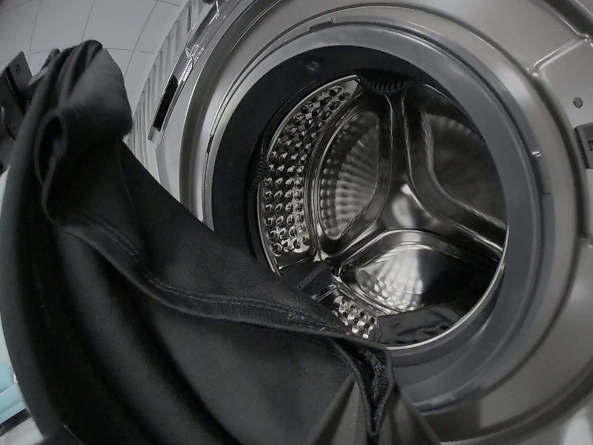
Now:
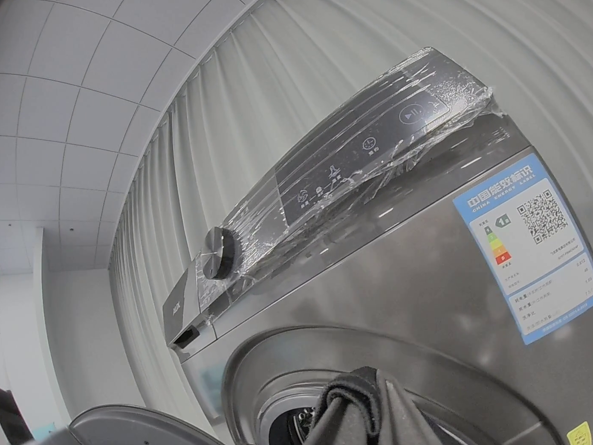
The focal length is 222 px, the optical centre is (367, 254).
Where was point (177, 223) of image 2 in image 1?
hidden
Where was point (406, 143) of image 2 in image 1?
out of view
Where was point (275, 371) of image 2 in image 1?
[238, 68]
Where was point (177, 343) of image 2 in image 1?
[157, 125]
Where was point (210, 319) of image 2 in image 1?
[192, 52]
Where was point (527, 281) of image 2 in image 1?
out of view
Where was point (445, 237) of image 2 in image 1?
out of view
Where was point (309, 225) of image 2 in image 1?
out of view
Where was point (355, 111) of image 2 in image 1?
out of view
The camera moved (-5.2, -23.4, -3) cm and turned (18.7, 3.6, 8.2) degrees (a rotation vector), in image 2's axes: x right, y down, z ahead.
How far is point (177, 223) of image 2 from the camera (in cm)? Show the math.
Same point in image 1: hidden, so can't triangulate
Depth by eye ≈ 114.0 cm
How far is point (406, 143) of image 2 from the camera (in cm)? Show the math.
Same point in image 1: out of view, so can't triangulate
Depth by eye ≈ 13.7 cm
